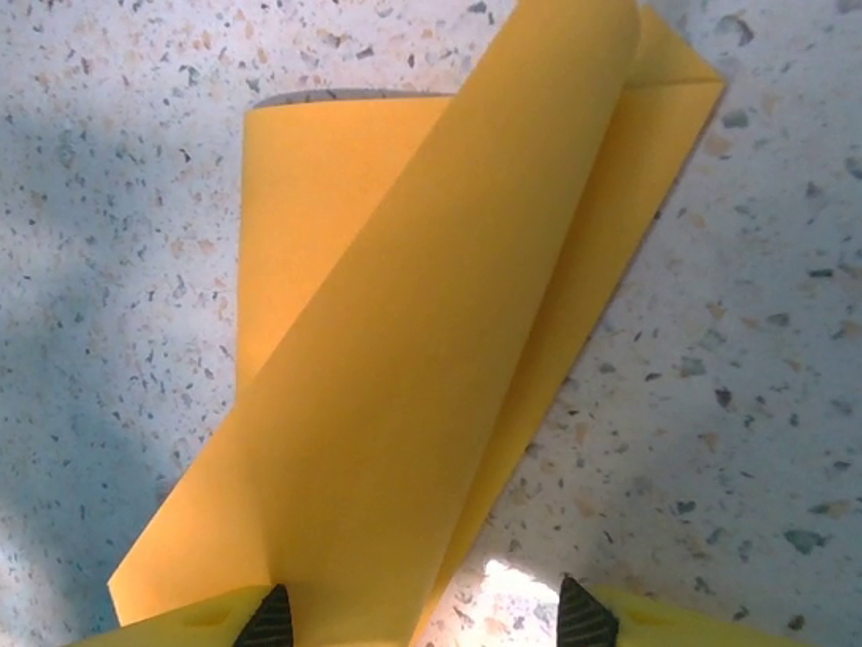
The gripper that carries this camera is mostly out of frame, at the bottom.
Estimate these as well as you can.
Query: How much farther forward along the approach axis is the paper at 439,245 than the fingertips?
Result: 0.7 inches
Query: Aligning with the paper at 439,245. Lateral correction? Vertical correction?
Result: 0.1 inches right, 2.0 inches up
